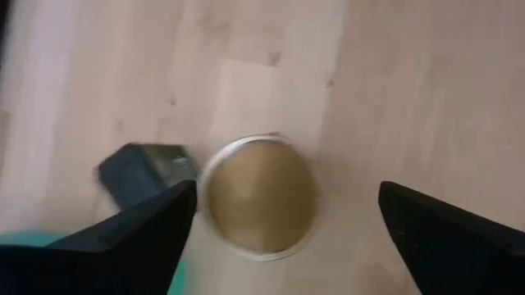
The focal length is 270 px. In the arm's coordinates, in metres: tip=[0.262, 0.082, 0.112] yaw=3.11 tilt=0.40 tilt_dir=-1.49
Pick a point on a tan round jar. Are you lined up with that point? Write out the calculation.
Tan round jar: at (262, 197)
Going straight down, the gripper lands at: (288, 192)
Offset right in the image ≈ -0.012 m
Offset up in the image ≈ -0.002 m
Image right, in the arm's axes = (cos(yaw), sin(yaw)) = (cos(3.11), sin(3.11)) = (-1.000, 0.032)
Image up, in the arm's axes = (-sin(yaw), cos(yaw)) = (-0.032, -1.000)
Move = offset right × image right + offset up × image up = -0.012 × (-1.000, 0.032) + (-0.002) × (-0.032, -1.000) = (0.012, 0.002) m
Goal = tip + move = (0.262, 0.082) + (0.012, 0.002) = (0.274, 0.084) m
Distance to move = √(0.012² + 0.002²) = 0.012 m
Lined up (within 0.02 m)? 0.012 < 0.02, so yes
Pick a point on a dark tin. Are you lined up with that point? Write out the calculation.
Dark tin: at (144, 167)
Going straight down, the gripper lands at: (288, 192)
Offset right in the image ≈ -0.080 m
Offset up in the image ≈ 0.010 m
Image right, in the arm's axes = (cos(yaw), sin(yaw)) = (cos(3.11), sin(3.11)) = (-1.000, 0.032)
Image up, in the arm's axes = (-sin(yaw), cos(yaw)) = (-0.032, -1.000)
Move = offset right × image right + offset up × image up = -0.080 × (-1.000, 0.032) + 0.010 × (-0.032, -1.000) = (0.080, -0.013) m
Goal = tip + move = (0.262, 0.082) + (0.080, -0.013) = (0.342, 0.069) m
Distance to move = √(0.080² + (-0.013)²) = 0.081 m
Lined up (within 0.02 m)? 0.081 ≥ 0.02, so no
